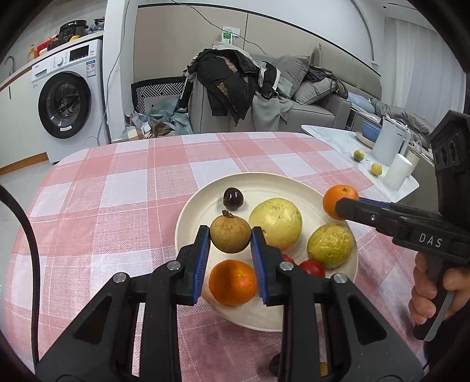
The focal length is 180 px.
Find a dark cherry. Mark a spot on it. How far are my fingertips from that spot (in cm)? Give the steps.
Where the fingertips would meet: at (230, 231), depth ~ 13.1 cm
Dark cherry: at (232, 195), depth ~ 21.0 cm
Forward = object depth - fingertip depth = 21.0 - 13.1 = 7.9 cm
Right of the fingertips ~ 0.3 cm
Down from the fingertips ~ -2.2 cm
Straight-line distance = sqrt(forward**2 + right**2 + down**2) = sqrt(7.9**2 + 0.3**2 + (-2.2)**2) = 8.2 cm
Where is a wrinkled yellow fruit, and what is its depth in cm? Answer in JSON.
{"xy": [376, 169], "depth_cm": 51.8}
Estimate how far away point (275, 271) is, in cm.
7.8
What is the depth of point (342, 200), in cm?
13.9
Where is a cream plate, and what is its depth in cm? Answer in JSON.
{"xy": [257, 187], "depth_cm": 24.4}
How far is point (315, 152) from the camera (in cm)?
39.1
